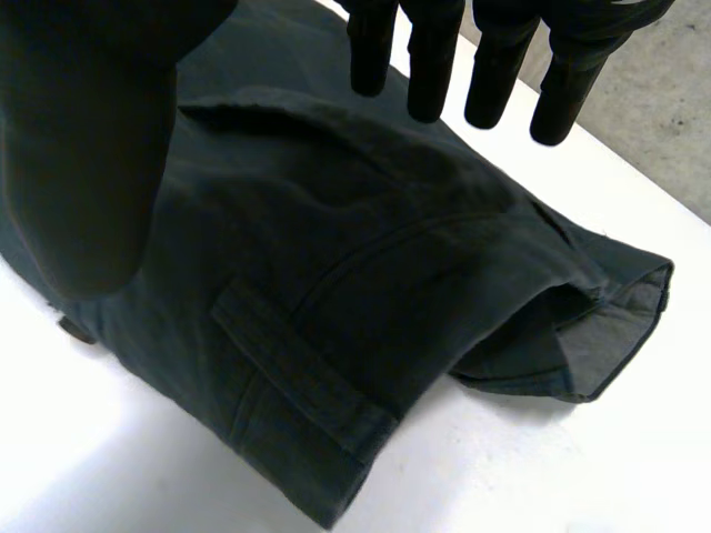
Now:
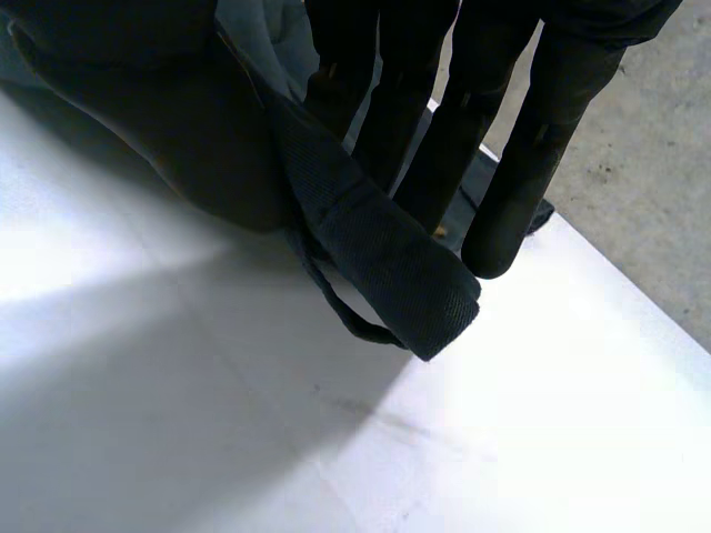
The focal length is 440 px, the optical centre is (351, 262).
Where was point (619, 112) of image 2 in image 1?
[691, 70]
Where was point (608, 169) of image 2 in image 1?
[681, 123]
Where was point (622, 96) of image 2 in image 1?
[695, 54]
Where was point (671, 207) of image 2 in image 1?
out of view
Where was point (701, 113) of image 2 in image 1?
out of view
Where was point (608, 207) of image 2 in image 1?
[682, 157]
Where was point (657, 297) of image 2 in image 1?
out of view
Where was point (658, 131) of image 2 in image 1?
out of view
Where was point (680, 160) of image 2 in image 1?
out of view
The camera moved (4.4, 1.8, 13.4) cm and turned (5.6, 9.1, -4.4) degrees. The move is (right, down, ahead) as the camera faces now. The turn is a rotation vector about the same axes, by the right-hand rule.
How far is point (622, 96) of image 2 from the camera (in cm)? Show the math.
Same point in image 1: (695, 54)
Lens distortion: small
Without the rotation = (695, 54) rotated by (-5.6, -9.1, 4.4) degrees = (596, 143)
Shift in y = 143 - 96 = 47 px
Pixels from centre = 143 - 262 = -119 px
Depth = (focal length × move down - pixels from centre × move ahead) / shift = (440 × 1.8 - (-119) × 13.4) / 47 = (792 - (-1594.6)) / 47 = 2386.6 / 47 = 50.8 cm
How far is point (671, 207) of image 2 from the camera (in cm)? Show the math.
Same point in image 1: out of view, so can't triangulate
Estimated depth ≈ 51.7 cm
